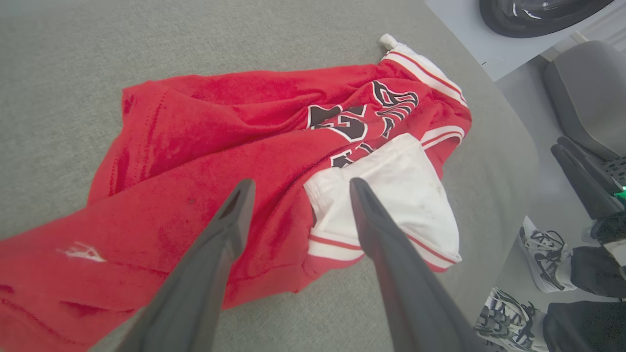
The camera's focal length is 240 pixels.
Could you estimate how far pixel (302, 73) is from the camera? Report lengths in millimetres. ~246mm
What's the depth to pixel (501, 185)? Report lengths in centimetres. ~34.2cm
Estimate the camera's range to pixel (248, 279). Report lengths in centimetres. ~14.6cm
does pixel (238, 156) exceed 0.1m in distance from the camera yep
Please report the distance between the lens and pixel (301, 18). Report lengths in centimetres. ~30.1cm
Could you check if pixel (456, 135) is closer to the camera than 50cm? yep
